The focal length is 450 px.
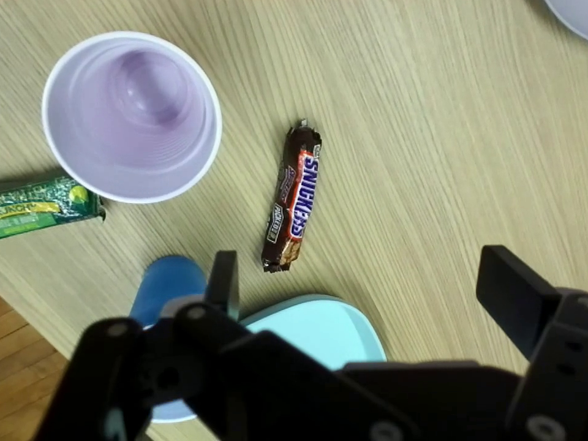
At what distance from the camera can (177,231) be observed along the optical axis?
0.396 metres

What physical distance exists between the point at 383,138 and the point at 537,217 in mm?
194

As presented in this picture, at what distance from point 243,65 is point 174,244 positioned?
0.166 metres

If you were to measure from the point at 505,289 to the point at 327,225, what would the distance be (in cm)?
27.9

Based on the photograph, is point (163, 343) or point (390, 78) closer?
point (163, 343)

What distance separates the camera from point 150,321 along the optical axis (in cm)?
30.7

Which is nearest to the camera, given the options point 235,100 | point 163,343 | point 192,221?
point 163,343

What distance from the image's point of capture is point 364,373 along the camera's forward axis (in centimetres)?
9.8

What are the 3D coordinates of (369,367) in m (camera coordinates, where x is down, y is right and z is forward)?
(0.033, 0.017, 0.101)

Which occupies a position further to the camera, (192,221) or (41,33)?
(192,221)

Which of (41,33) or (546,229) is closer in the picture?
(41,33)

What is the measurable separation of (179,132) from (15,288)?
21.6 cm

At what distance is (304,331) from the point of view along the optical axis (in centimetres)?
46.8

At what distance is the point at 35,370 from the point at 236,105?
1.243 m

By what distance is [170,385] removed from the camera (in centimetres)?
11.6

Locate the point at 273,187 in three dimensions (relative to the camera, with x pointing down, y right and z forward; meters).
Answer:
(-0.029, -0.019, 0.397)

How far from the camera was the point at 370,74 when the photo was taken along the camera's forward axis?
0.371m

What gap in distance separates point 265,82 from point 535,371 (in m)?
0.309

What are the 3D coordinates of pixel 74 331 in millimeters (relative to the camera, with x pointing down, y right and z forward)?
(106, -210, 420)

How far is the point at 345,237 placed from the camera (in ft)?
1.419

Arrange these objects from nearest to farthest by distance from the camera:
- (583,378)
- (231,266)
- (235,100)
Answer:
(583,378) < (231,266) < (235,100)

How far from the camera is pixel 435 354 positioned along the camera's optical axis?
524 mm

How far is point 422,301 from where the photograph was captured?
485 mm
